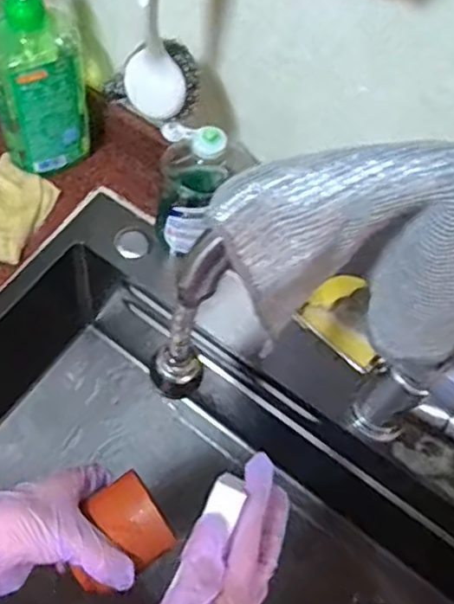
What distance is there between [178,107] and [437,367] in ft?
0.927

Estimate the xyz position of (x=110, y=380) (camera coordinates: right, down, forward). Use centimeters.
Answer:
(-15.1, 9.9, 84.4)

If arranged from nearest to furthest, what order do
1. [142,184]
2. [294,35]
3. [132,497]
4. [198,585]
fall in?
[198,585], [132,497], [294,35], [142,184]

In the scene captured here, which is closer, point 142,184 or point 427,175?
point 427,175

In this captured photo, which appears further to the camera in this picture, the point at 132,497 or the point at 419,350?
the point at 132,497

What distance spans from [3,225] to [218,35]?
309mm

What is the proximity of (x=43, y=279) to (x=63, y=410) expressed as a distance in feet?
0.670

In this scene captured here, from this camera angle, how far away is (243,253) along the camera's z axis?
304 millimetres

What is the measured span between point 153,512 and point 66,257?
0.330 m

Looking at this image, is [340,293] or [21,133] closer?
[340,293]

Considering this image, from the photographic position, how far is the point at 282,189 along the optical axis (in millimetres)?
300

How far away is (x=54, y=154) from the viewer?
0.700 m

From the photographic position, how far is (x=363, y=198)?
1.004 ft

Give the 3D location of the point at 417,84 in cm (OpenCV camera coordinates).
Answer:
(13.6, -16.0, 49.9)

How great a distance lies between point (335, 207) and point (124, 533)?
280 mm

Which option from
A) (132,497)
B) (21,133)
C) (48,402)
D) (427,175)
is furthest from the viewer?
(48,402)

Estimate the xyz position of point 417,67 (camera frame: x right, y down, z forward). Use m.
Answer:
(0.133, -0.169, 0.488)

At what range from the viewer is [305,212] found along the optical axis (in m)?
0.306

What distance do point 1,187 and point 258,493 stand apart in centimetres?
44.7

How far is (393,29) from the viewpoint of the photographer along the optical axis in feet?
1.555

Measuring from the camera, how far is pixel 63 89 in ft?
2.035

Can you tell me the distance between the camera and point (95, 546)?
433 millimetres

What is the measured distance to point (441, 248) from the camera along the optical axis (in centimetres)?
34.1
